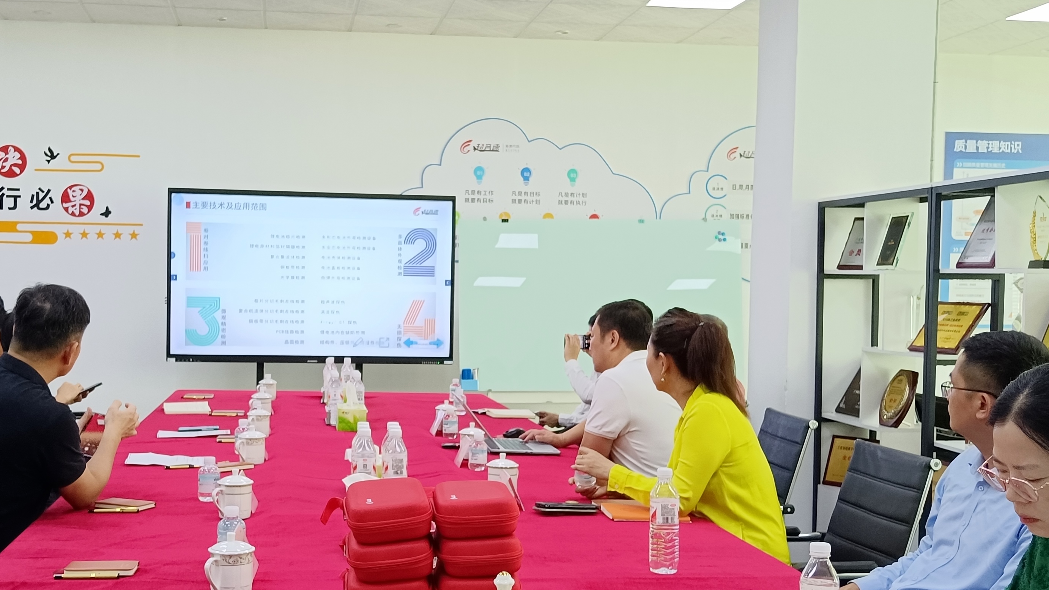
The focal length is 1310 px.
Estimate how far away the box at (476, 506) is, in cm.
210.6
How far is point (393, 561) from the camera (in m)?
2.134
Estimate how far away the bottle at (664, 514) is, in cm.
291.2
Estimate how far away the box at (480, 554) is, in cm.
211.9
